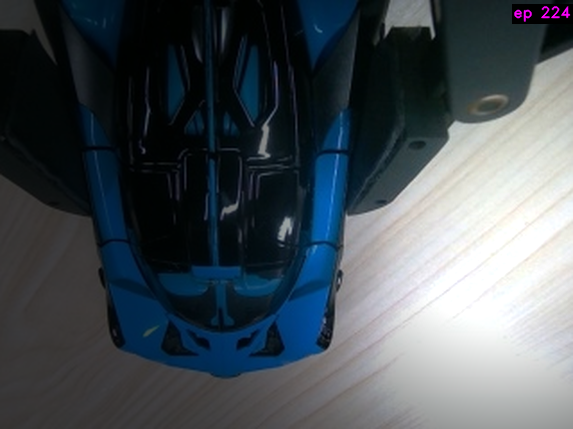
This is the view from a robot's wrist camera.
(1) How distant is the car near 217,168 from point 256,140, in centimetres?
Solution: It's about 0.9cm.
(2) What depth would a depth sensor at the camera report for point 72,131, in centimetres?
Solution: Depth: 7.7cm.
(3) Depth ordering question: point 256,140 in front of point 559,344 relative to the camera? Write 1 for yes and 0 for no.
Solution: 1
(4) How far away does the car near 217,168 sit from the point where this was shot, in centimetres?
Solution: Looks like 7.4cm.
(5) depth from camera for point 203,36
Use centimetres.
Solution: It's 6.7cm away.
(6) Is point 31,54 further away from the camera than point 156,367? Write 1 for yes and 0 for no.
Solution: 0
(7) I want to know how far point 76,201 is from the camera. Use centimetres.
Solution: Maybe 8.0cm.
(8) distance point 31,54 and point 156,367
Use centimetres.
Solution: It comes to 14.5cm.
